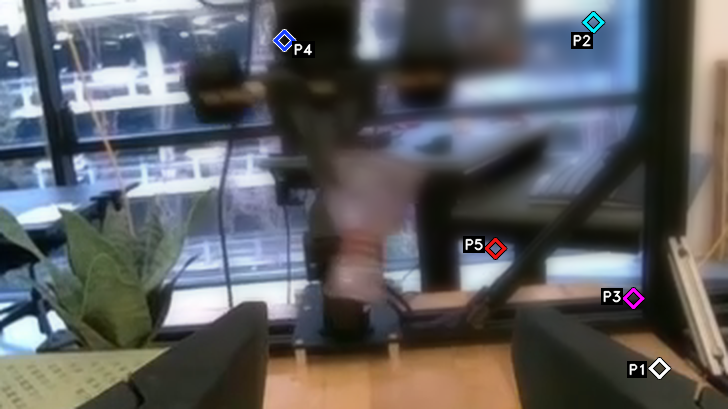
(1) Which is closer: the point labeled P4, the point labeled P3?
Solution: The point labeled P4
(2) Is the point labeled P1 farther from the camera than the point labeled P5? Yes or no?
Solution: No
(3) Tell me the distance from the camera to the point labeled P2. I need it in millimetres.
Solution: 3266 mm
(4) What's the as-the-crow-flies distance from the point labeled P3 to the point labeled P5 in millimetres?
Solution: 365 mm
